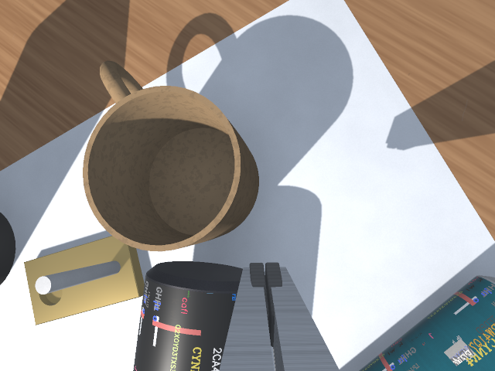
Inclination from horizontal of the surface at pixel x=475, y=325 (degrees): 45
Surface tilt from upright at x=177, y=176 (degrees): 90
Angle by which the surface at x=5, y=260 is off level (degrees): 90
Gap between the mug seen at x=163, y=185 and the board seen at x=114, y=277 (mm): 22
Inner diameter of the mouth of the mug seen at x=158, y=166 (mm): 75
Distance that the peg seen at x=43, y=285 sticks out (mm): 65
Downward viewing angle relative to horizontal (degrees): 79
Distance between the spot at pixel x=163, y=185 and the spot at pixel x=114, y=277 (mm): 70
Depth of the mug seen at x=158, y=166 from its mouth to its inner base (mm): 66
